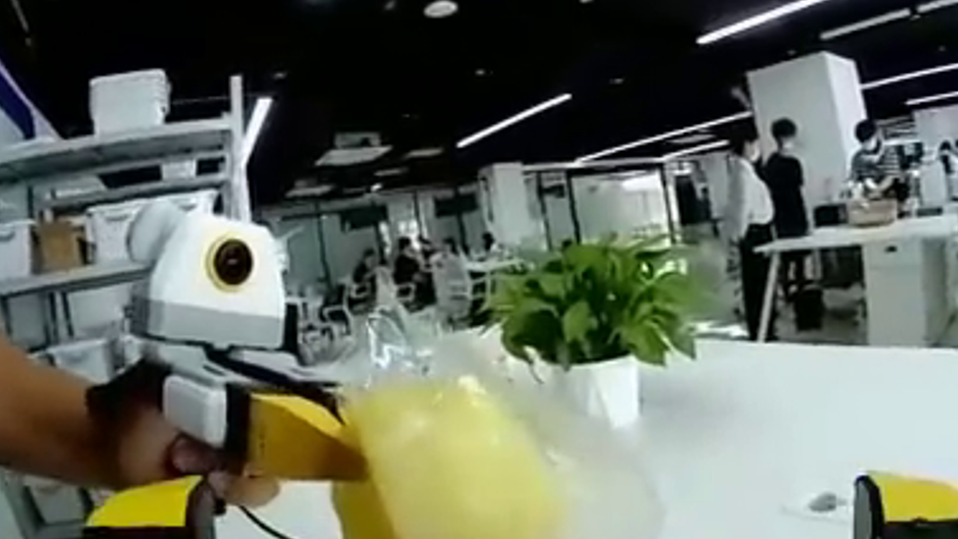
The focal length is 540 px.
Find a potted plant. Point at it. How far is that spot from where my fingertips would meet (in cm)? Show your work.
Where the fingertips would meet: at (579, 472), depth: about 12.8 cm
Potted plant: at (590, 311), depth: about 85.0 cm
Forward = object depth - fingertip depth = 85.0 - 12.8 = 72.2 cm
Right of the fingertips: about 7.8 cm
Down from the fingertips: about 3.7 cm
Total distance = sqrt(forward^2 + right^2 + down^2) = sqrt(72.2^2 + 7.8^2 + 3.7^2) = 72.7 cm
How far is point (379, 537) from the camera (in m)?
0.124
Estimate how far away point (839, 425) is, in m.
0.686
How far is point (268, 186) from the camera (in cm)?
506.5
